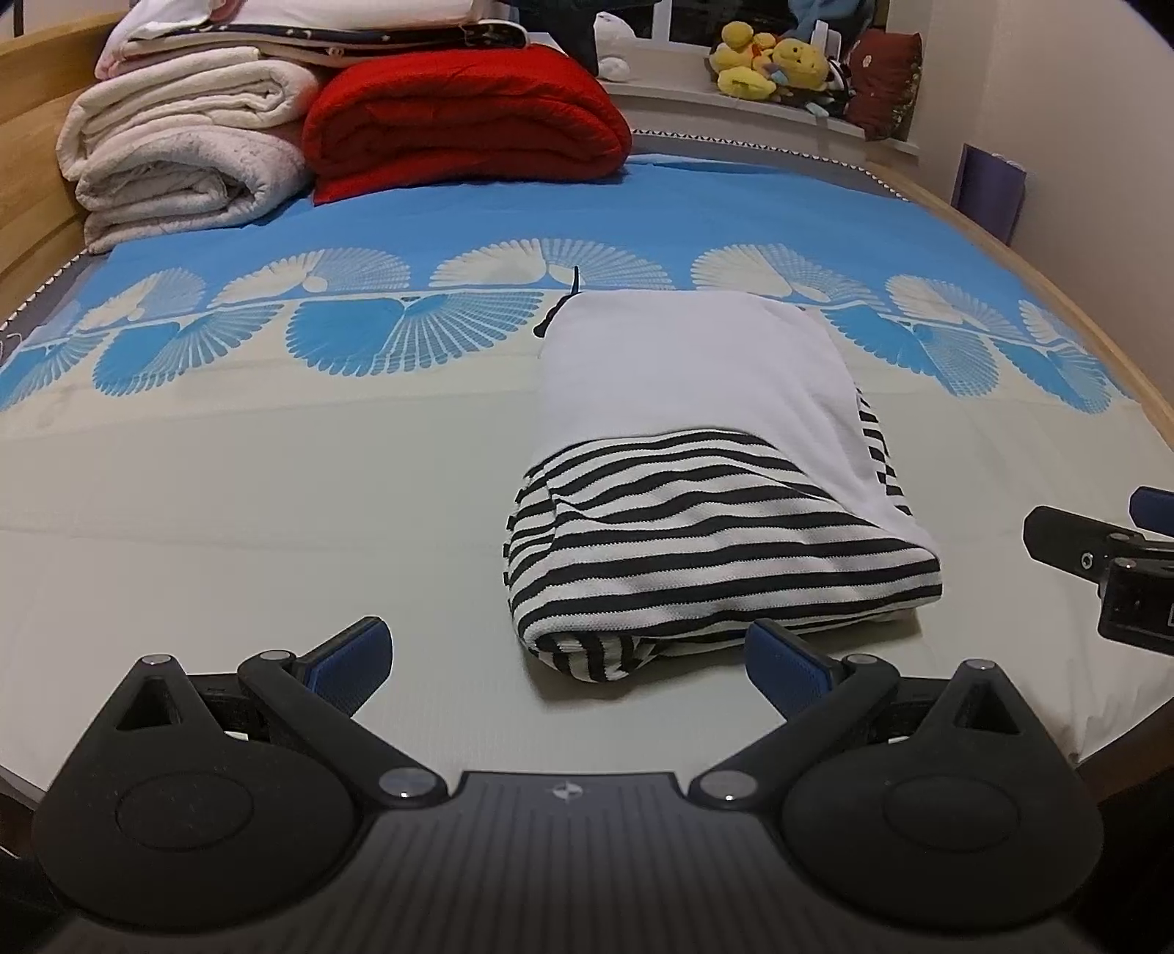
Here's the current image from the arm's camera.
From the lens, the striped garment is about 24.6 centimeters away.
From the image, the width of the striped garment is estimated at 11.5 centimeters.
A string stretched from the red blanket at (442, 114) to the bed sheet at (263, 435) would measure 65.7 centimeters.
